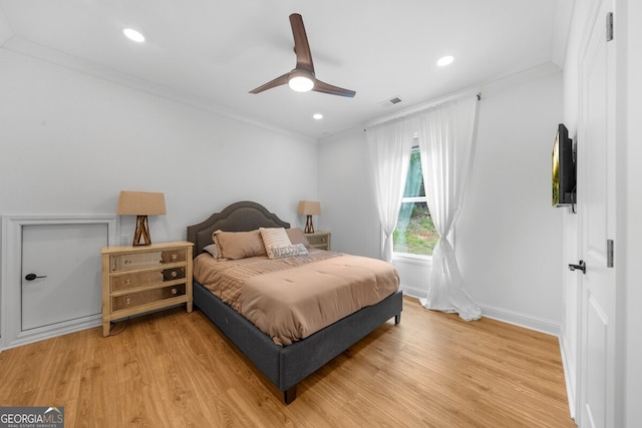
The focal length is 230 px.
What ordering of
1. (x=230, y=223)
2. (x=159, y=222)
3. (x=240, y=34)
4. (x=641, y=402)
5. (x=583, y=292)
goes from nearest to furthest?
(x=641, y=402), (x=583, y=292), (x=240, y=34), (x=159, y=222), (x=230, y=223)

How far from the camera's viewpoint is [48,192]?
223 cm

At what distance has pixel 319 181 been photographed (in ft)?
15.6

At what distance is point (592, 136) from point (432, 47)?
156 cm

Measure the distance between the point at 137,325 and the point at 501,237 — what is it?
4104 mm

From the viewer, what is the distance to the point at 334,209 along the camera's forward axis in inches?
175

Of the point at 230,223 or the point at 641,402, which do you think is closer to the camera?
the point at 641,402

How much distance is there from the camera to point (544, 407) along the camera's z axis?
147 centimetres

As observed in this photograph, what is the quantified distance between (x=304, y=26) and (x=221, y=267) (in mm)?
2368

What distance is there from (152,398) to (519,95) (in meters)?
4.20

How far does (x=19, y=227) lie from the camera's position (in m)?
2.07

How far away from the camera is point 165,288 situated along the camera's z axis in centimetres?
263

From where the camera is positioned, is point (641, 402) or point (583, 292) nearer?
point (641, 402)

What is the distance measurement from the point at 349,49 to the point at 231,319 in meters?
2.65

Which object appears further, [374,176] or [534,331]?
[374,176]

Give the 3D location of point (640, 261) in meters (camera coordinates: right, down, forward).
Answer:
(0.92, 0.14, 0.66)

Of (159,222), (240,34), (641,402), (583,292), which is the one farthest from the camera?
(159,222)

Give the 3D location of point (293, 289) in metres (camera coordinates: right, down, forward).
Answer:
(-0.21, 0.57, 1.76)

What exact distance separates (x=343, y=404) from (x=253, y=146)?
3483mm

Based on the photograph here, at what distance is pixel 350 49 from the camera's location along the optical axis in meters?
2.14

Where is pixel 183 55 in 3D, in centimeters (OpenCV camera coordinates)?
(-135, -156, 226)

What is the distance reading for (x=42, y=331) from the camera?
85.4 inches

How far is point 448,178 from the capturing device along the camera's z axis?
9.36 feet
